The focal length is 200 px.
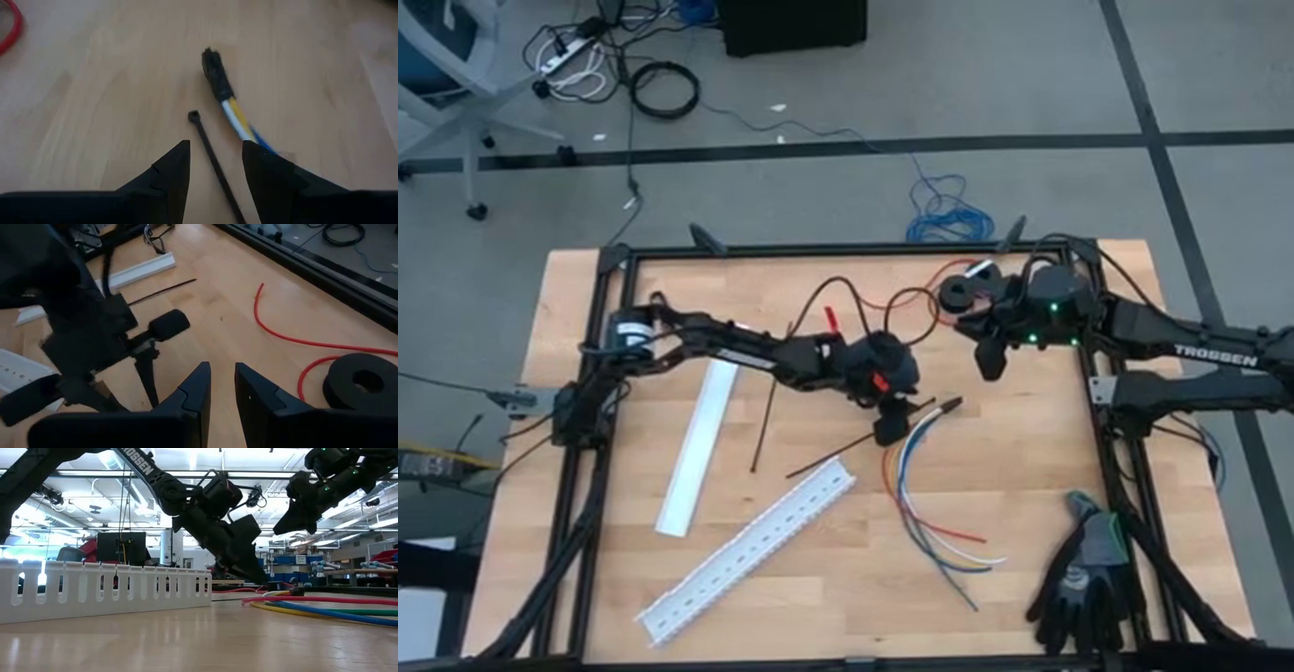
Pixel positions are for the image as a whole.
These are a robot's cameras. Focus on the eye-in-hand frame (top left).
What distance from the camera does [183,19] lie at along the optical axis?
18.8cm

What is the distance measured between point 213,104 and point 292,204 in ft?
0.322

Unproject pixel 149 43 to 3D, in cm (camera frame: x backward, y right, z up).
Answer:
(-17.0, -4.3, 5.9)

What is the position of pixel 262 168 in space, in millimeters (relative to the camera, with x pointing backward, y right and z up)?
(-80, 25, -22)

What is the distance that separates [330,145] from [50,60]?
22.0 cm

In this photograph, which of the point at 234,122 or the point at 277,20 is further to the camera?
the point at 277,20

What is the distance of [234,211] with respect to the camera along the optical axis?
0.119m

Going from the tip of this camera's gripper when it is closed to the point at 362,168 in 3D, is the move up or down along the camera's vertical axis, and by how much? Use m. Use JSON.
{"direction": "down", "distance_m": 0.020}

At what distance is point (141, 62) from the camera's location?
6.31 inches

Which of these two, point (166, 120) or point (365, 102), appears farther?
point (365, 102)

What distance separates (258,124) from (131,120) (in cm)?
9.0

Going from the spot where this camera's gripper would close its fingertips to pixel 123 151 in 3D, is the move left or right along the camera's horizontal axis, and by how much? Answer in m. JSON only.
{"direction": "left", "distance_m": 0.059}

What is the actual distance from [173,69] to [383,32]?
0.231 metres

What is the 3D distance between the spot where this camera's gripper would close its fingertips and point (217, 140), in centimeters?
2.9

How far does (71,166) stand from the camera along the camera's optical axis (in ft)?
0.394

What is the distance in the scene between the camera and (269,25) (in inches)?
7.80

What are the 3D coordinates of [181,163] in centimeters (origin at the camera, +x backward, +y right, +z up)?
(-7.7, -0.7, -1.9)

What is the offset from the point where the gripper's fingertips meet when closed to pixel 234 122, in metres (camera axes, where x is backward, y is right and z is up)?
(-0.026, 0.013, 0.013)

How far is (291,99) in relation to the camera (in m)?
0.161

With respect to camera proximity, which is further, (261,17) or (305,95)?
(261,17)

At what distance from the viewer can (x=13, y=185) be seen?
11.2cm

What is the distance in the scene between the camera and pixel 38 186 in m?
0.114

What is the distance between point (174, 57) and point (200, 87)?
0.114 feet

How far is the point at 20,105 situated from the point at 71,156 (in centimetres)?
5.3

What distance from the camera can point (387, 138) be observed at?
155 mm

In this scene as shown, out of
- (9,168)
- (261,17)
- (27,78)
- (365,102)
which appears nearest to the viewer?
(9,168)

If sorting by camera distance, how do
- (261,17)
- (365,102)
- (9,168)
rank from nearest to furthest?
(9,168)
(365,102)
(261,17)
